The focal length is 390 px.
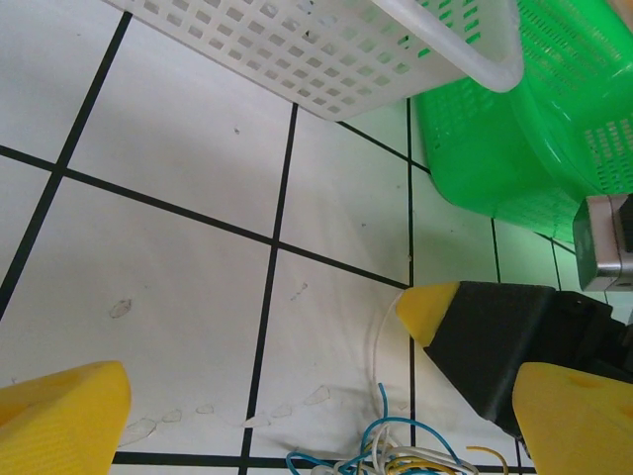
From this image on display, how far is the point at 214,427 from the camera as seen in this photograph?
15.9 cm

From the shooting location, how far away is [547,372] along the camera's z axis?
0.275 feet

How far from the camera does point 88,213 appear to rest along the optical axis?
0.516ft

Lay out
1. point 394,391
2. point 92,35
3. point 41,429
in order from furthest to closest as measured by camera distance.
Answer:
point 394,391
point 92,35
point 41,429

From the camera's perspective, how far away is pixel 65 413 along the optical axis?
0.072 metres

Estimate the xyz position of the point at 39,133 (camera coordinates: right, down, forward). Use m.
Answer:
(-0.111, -0.043, 0.156)

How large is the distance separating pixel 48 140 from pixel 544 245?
396 millimetres

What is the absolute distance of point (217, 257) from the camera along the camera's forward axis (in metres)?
0.183

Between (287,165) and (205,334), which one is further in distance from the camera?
(287,165)

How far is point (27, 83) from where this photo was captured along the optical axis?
0.159 m

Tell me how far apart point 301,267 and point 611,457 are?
0.155 metres

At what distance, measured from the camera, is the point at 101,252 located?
0.156 metres

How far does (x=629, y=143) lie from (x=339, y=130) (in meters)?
0.414

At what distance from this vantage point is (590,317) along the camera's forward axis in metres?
0.153

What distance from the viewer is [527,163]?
0.747ft

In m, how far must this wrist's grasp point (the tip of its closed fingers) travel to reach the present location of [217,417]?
0.089

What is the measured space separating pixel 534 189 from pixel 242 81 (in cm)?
19.1

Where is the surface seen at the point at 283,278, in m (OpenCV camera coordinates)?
(-0.016, 0.020, 0.200)

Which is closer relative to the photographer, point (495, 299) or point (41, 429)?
point (41, 429)

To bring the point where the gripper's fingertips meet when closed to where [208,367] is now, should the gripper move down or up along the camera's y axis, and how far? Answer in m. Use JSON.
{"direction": "down", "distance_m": 0.020}

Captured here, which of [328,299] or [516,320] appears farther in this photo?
[328,299]

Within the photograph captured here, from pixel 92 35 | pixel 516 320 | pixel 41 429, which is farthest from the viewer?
pixel 92 35

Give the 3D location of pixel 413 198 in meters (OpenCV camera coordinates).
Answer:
(0.071, -0.030, 0.280)

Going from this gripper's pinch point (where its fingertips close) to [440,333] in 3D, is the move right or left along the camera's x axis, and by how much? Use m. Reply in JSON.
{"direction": "right", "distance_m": 0.054}

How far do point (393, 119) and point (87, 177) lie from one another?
0.704 ft

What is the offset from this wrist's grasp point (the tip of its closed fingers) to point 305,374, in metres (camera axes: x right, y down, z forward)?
(-0.006, 0.031, 0.096)
